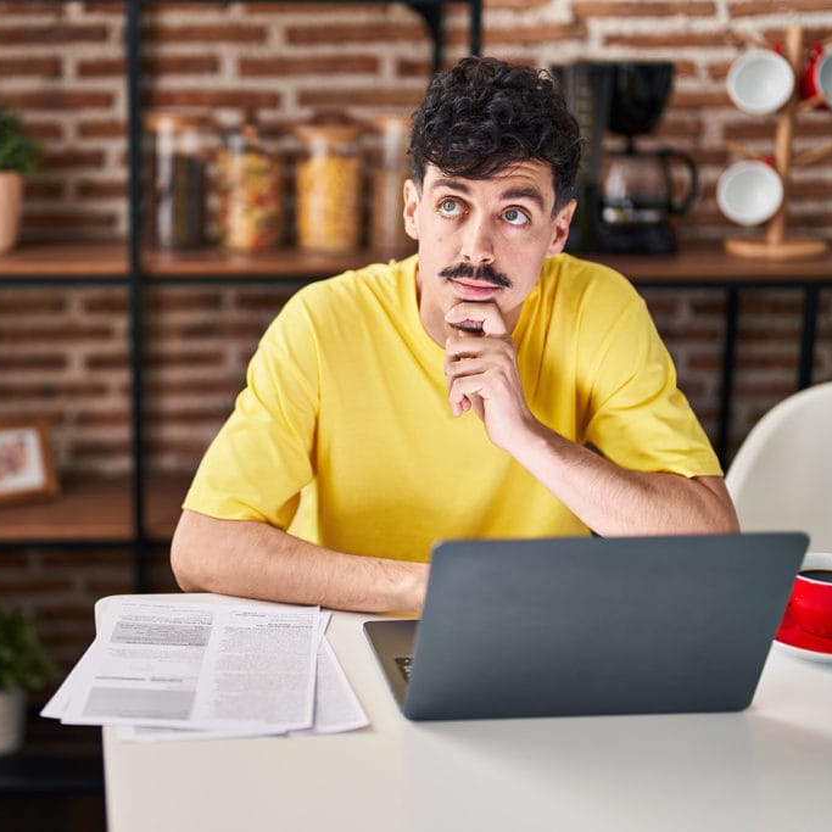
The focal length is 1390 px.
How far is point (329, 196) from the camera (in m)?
2.834
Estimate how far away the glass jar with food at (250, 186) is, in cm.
284.4
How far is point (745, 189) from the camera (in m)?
2.854
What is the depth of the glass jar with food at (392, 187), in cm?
284.2
